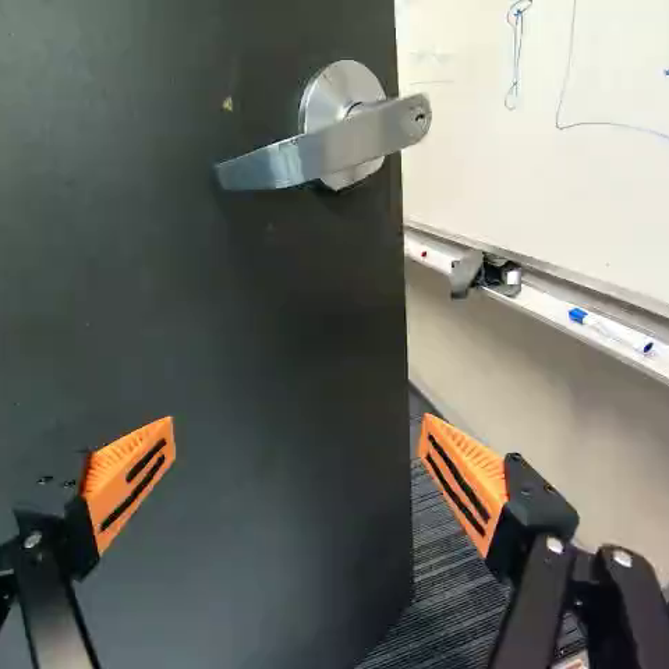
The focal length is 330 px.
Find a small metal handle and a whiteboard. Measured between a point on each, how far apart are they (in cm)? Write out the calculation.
Small metal handle: at (351, 126), depth ≈ 18.5 cm
Whiteboard: at (572, 149), depth ≈ 49.0 cm
Gap in the image plane ≈ 43.1 cm
Depth gap = 49.0 − 18.5 = 30.5 cm
Distance = √(gap in the image plane² + depth gap²) = √(43.1² + 30.5²) = 52.8 cm
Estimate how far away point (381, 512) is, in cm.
54.0
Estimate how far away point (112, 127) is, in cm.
18.3
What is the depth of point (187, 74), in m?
0.194
